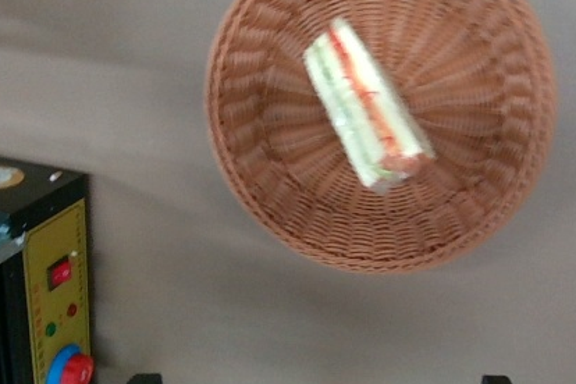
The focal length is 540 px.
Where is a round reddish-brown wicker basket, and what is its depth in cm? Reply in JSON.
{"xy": [266, 205], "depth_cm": 50.2}
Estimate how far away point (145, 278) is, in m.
0.60
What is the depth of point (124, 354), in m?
0.64
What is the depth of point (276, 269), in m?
0.58
